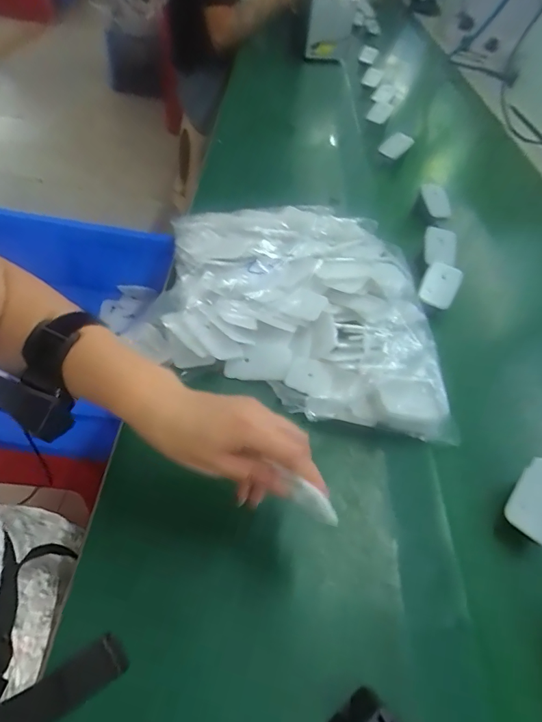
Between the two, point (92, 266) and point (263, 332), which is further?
point (92, 266)

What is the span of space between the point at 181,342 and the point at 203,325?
32 mm

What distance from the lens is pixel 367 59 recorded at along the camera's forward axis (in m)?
1.08

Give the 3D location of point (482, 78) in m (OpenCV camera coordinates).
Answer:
(0.524, -0.699, 1.073)

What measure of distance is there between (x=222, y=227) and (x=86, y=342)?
0.27 m

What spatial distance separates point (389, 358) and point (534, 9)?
41.54 inches

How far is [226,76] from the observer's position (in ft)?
3.48

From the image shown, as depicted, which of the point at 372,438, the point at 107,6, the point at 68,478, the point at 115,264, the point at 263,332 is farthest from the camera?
the point at 107,6

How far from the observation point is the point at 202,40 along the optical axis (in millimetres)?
1106

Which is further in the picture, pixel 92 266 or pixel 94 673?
pixel 92 266

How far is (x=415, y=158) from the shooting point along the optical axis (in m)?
0.82

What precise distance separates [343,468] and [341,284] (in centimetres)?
20.9

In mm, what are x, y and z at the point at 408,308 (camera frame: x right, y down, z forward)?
(153, -59, 482)

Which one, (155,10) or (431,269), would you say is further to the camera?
(155,10)

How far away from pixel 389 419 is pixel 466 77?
1120 millimetres

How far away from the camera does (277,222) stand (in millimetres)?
531

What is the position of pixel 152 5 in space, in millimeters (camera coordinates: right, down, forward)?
(-494, -1483, 1806)

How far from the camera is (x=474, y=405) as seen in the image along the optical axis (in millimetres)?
1117

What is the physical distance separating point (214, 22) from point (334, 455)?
45.90 inches

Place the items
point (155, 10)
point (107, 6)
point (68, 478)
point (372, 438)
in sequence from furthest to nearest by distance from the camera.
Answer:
point (107, 6) → point (155, 10) → point (68, 478) → point (372, 438)

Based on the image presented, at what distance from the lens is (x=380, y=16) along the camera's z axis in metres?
1.09

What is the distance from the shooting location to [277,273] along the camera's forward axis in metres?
0.47

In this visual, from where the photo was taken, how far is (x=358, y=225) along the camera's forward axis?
1.890ft
